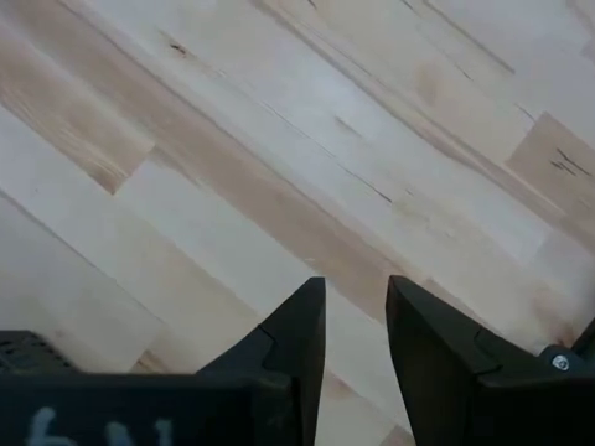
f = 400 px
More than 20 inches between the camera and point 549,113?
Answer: no
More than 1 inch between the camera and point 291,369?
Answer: yes
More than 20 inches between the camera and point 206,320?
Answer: no
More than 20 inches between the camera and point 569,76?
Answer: no
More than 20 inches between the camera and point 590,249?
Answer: no
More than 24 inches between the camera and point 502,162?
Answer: no
